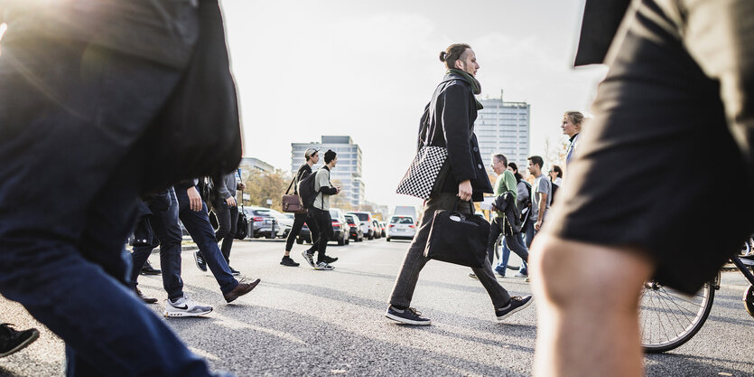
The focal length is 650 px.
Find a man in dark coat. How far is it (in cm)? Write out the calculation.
Pixel: (453, 180)
Endpoints: (429, 324), (461, 44)
Size in the image = √((461 − 429)² + (324 − 44)²) = 282 px
Actual size ≈ 176.7 cm
Distance from the camera = focal length × actual size / size in the image = 650 × 176.7 / 282 = 407.3 cm
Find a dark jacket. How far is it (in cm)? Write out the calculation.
Pixel: (455, 136)
Endpoints: (445, 75), (474, 201)
Size in the image = √((474 − 445)² + (201 − 75)²) = 129 px
Actual size ≈ 80.9 cm
Distance from the camera = focal length × actual size / size in the image = 650 × 80.9 / 129 = 407.6 cm
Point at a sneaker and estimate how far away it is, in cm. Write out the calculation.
Pixel: (185, 307)
Endpoints: (165, 306), (211, 309)
Size in the image = √((211 − 165)² + (309 − 306)²) = 46 px
Actual size ≈ 29.6 cm
Distance from the camera = focal length × actual size / size in the image = 650 × 29.6 / 46 = 418.3 cm
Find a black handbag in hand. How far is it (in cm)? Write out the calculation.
Pixel: (458, 238)
Endpoints: (430, 230), (486, 246)
Size in the image = √((486 − 430)² + (246 − 230)²) = 58 px
Actual size ≈ 34.8 cm
Distance from the camera = focal length × actual size / size in the image = 650 × 34.8 / 58 = 390.0 cm
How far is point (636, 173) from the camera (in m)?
1.652
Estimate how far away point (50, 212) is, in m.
1.790
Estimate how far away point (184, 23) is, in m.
1.881
